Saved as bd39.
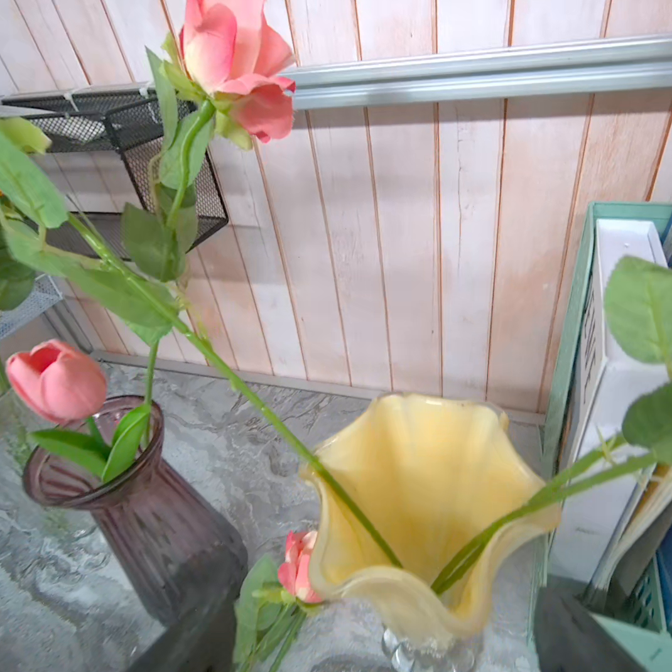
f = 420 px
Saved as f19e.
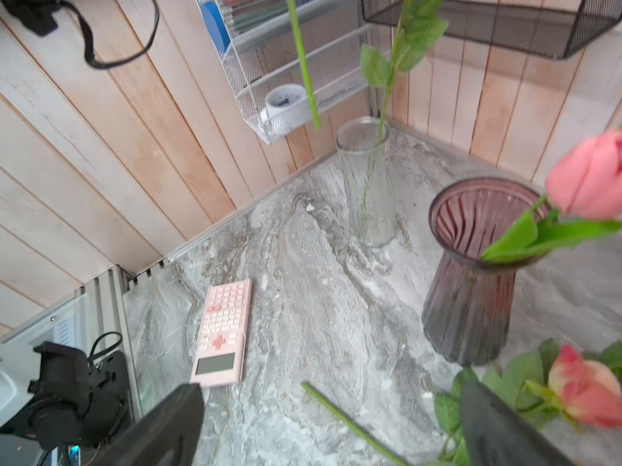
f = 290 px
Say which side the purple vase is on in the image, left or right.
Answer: Right
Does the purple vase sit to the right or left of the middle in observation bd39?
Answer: Left
